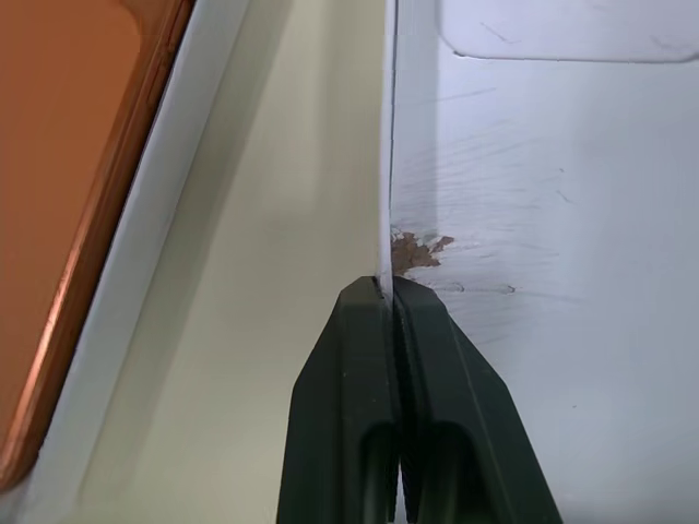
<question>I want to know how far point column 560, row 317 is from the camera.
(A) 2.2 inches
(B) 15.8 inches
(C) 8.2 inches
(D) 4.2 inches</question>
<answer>(D)</answer>
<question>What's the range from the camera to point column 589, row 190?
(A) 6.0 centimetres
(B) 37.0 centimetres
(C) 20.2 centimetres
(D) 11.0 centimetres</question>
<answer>(D)</answer>
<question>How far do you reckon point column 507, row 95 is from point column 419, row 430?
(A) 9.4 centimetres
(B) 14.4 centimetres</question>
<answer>(A)</answer>
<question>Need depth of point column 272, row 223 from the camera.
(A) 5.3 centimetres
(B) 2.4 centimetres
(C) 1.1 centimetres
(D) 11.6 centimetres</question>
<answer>(D)</answer>
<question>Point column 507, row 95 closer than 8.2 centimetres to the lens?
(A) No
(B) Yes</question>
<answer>(A)</answer>
